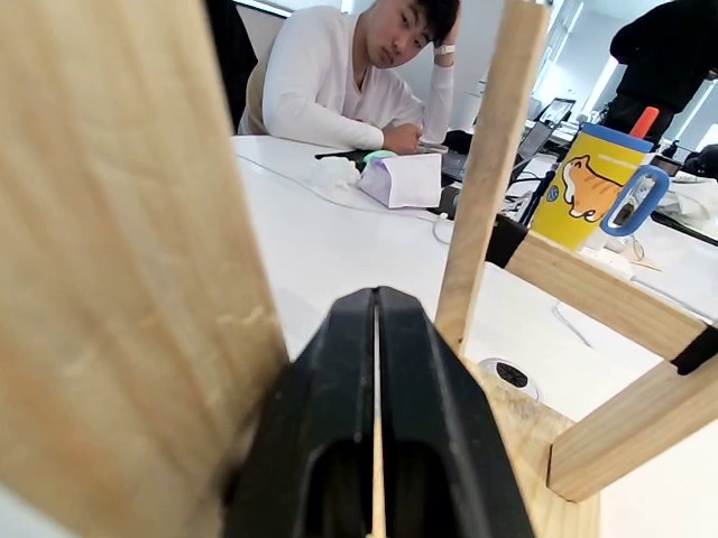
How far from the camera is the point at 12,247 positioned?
4.0 centimetres

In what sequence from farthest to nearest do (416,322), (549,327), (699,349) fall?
(549,327) → (699,349) → (416,322)

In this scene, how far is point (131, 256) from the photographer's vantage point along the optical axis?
5.2cm

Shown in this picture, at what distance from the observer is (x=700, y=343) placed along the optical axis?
150mm

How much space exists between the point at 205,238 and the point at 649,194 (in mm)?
571

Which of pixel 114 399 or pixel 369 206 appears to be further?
pixel 369 206

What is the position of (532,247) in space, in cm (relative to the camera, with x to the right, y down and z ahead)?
(8.4, -1.9, 17.2)

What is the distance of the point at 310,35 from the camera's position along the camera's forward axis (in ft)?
2.558

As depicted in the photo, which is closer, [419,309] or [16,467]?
[16,467]

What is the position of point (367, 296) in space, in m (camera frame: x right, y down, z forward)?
(0.001, 0.003, 0.089)

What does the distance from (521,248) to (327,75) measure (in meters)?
0.897

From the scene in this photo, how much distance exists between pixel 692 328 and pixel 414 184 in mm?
487

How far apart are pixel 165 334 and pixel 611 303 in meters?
0.187

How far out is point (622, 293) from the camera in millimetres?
160

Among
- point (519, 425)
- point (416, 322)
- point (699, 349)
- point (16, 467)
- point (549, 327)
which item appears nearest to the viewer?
point (16, 467)

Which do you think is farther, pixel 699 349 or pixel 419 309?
pixel 699 349

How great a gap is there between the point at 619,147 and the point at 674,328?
346mm

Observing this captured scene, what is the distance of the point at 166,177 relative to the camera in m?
0.054

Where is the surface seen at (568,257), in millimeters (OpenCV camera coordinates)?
(98, -13, 166)

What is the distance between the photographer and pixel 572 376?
1.043ft

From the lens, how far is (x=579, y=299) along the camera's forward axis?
0.175 metres

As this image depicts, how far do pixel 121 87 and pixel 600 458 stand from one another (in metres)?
0.250

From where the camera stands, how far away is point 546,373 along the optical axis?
31.0 centimetres
